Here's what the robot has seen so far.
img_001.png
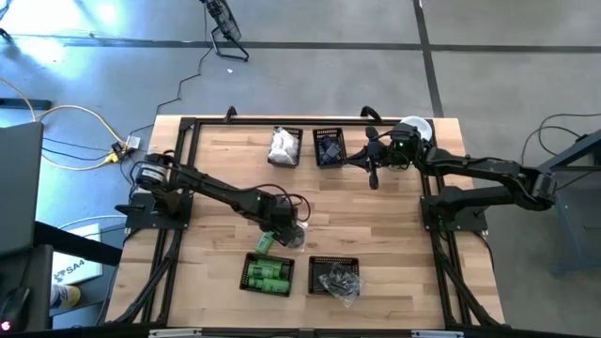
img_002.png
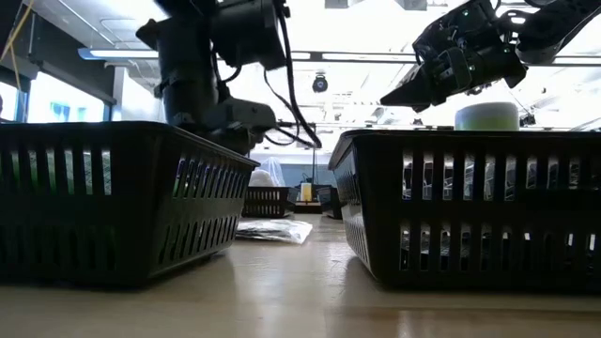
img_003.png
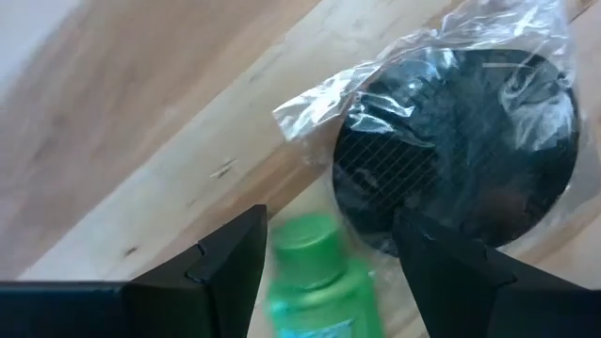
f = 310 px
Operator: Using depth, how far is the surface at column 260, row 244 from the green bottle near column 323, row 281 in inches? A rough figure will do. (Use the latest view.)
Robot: 1 in.
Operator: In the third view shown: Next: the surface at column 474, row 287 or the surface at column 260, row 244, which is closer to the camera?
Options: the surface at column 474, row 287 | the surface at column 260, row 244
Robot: the surface at column 474, row 287
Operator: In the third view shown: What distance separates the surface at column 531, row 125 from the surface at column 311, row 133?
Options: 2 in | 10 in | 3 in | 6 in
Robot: 3 in
